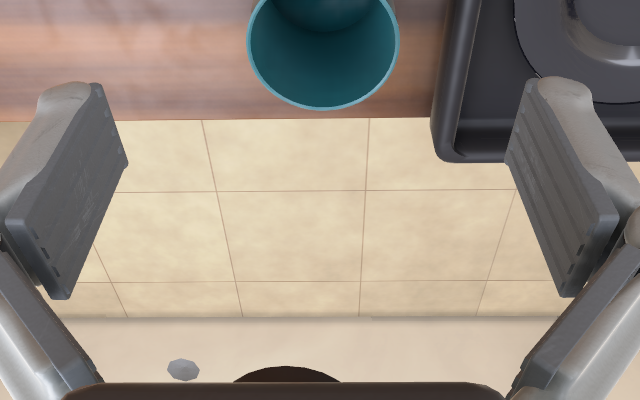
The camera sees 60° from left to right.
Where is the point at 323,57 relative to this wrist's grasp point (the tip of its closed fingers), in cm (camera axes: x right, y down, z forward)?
(0.3, -6.0, 17.4)

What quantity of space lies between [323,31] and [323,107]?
0.077m

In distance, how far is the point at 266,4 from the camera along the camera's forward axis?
0.306 metres

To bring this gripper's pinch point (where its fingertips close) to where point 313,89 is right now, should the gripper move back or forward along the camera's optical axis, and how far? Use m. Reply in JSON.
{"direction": "forward", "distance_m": 0.151}

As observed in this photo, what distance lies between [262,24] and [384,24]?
63mm

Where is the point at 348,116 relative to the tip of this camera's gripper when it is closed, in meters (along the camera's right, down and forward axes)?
(0.021, -0.038, 0.243)

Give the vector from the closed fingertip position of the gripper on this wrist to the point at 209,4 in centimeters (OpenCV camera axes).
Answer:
(-6.3, -9.4, 18.7)

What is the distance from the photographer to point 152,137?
1.359 meters

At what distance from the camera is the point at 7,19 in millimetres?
330

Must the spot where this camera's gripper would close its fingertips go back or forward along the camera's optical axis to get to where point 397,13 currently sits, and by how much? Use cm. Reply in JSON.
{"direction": "forward", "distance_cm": 19.0}

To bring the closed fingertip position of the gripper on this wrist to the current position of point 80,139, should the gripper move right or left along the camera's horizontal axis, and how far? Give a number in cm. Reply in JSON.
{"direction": "left", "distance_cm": 4.9}

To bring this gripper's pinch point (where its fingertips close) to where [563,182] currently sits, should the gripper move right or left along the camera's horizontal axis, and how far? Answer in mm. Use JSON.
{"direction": "right", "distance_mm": 48}

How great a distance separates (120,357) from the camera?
1.810 meters

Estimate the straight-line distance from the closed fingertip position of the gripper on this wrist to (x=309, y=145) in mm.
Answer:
1243

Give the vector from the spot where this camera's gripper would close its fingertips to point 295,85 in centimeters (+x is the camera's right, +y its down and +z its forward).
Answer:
(-1.1, -3.9, 14.9)

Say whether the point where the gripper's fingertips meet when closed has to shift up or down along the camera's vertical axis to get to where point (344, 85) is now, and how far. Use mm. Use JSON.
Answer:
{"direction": "up", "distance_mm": 40}

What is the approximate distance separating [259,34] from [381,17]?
6.7 centimetres

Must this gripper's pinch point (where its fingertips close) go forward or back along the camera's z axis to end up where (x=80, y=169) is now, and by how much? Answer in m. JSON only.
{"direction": "back", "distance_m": 0.018}

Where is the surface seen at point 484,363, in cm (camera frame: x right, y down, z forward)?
(52.6, 52.3, 177.0)

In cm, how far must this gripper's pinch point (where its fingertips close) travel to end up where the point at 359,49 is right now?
18.0
